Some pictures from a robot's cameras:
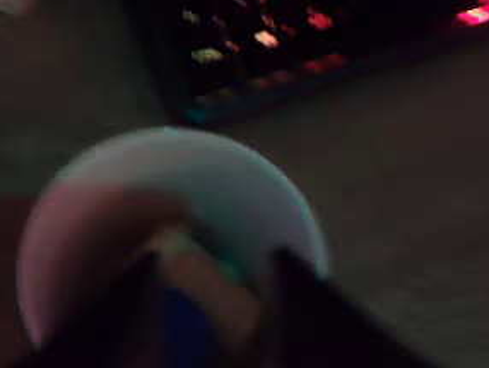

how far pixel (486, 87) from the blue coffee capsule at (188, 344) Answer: 7.2 in
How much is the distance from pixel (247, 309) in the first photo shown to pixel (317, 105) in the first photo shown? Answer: 4.5 in
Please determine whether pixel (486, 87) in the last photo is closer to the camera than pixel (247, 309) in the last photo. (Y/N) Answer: N
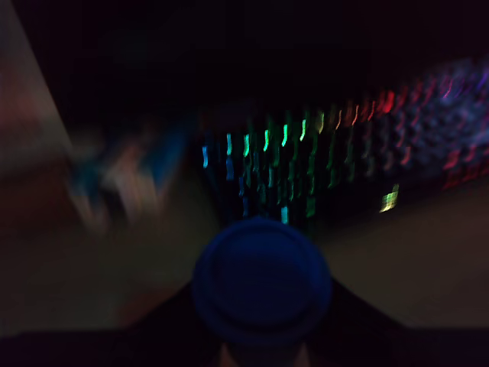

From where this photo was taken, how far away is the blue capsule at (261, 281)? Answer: 3.5 in
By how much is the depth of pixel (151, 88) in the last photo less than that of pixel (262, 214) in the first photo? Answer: 1.3 in
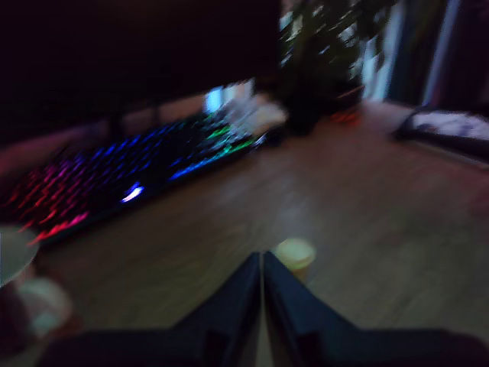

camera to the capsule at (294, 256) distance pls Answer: 12.8 in
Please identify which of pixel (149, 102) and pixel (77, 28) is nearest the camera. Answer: pixel (77, 28)
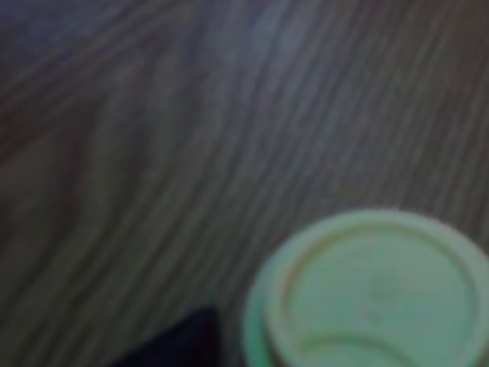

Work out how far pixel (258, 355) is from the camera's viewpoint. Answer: 4.0 in
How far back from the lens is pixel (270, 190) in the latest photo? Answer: 6.6 in
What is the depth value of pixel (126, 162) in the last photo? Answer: 7.0 in
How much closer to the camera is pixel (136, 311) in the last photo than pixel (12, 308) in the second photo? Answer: 3.3 in
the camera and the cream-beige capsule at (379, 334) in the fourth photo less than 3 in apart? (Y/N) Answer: N
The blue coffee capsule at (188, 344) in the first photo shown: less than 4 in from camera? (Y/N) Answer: N
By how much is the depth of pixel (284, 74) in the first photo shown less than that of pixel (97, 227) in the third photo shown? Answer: 4.8 in
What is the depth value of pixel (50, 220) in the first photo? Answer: 8.4 in
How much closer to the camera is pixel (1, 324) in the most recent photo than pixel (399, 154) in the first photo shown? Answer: 6.5 in
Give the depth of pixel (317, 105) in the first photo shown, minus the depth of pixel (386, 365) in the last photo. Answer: 9.1 in
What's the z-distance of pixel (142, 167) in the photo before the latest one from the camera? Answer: 18.3 in
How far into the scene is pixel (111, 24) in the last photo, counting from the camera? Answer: 8.3 in
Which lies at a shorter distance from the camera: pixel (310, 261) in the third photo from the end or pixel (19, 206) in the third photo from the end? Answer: pixel (310, 261) in the third photo from the end
